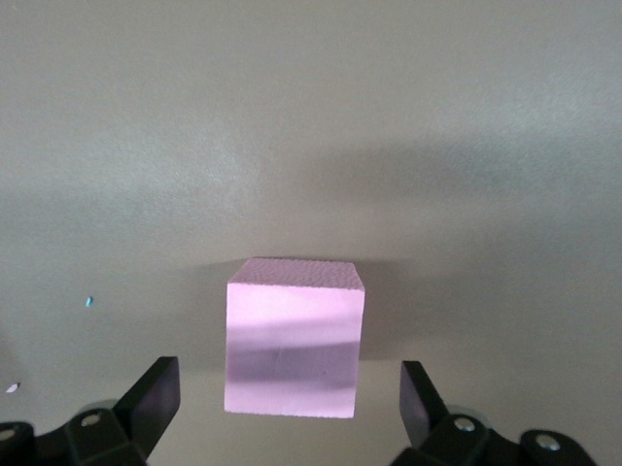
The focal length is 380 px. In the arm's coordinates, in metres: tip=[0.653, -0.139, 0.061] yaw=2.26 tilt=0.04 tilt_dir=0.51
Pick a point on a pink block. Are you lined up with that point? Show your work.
Pink block: pixel (294, 311)
Spot straight below the gripper: (291, 372)
Offset right in the picture ≈ 0.003 m
Offset up in the picture ≈ 0.029 m
Picture right, in the arm's axes = (cos(yaw), sin(yaw)) = (cos(2.26), sin(2.26)) = (-0.636, 0.772)
Picture up, in the arm's axes = (-sin(yaw), cos(yaw)) = (-0.772, -0.636)
Move = offset right * picture right + offset up * picture up = 0.003 * (-0.636, 0.772) + 0.029 * (-0.772, -0.636) = (-0.024, -0.016) m
Target = tip + move = (0.653, -0.139) + (-0.024, -0.016) = (0.629, -0.155) m
Distance to move = sqrt((-0.024)^2 + (-0.016)^2) = 0.029 m
Lined up (within 0.02 m)? 0.029 >= 0.02, so no
